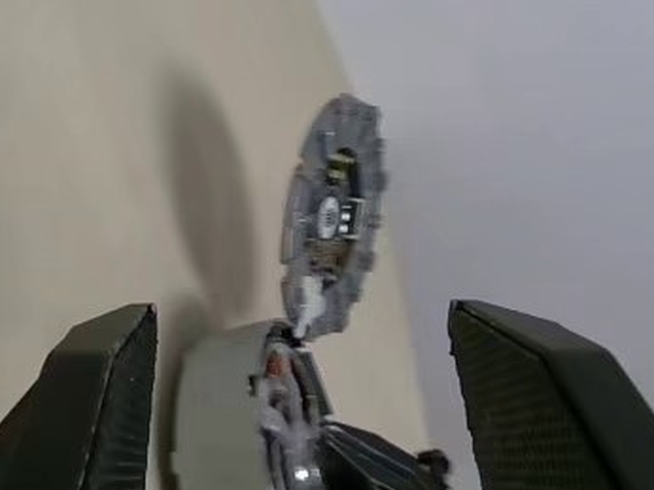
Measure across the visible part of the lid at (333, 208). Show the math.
True size: about 7.3 cm
Edge pixels: (310, 339), (354, 97)
Apparent size = sqrt((354 - 310)^2 + (339 - 97)^2) = 246 px
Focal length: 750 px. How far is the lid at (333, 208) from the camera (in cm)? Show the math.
Distance from the camera = focal length * true size / apparent size = 750 * 7.3 / 246 = 22.3 cm
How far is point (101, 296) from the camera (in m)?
0.170
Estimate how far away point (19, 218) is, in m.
0.146
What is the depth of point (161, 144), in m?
0.220
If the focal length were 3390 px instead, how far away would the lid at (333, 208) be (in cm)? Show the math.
Distance from the camera = focal length * true size / apparent size = 3390 * 7.3 / 246 = 100.6 cm
